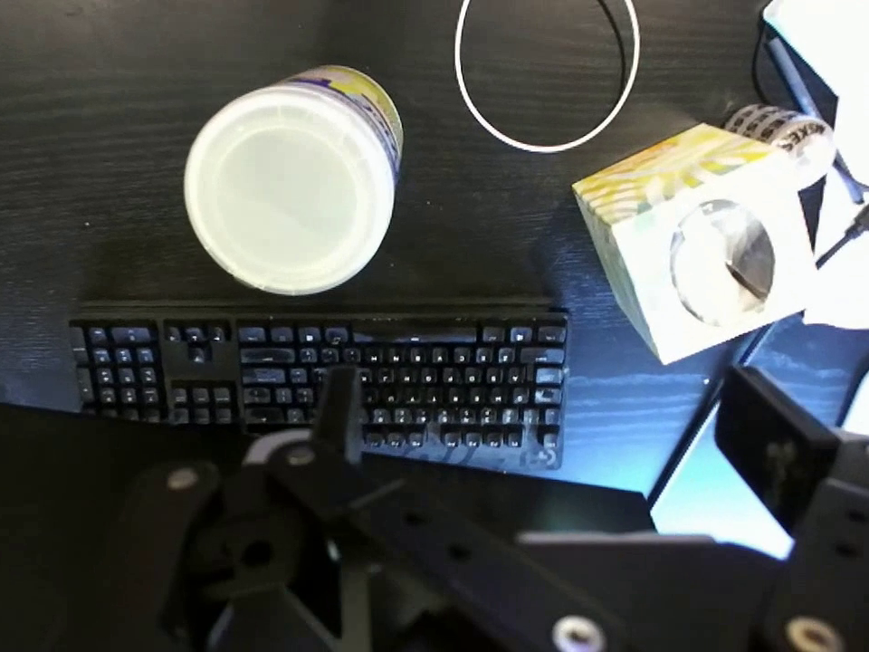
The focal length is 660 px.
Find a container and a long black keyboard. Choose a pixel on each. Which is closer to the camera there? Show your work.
Container: pixel (295, 152), depth ~ 33.0 cm
Long black keyboard: pixel (195, 365), depth ~ 57.1 cm
Depths: 33.0 < 57.1
Answer: container
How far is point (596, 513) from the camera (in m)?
0.503
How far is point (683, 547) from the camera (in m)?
0.097
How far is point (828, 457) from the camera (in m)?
0.124
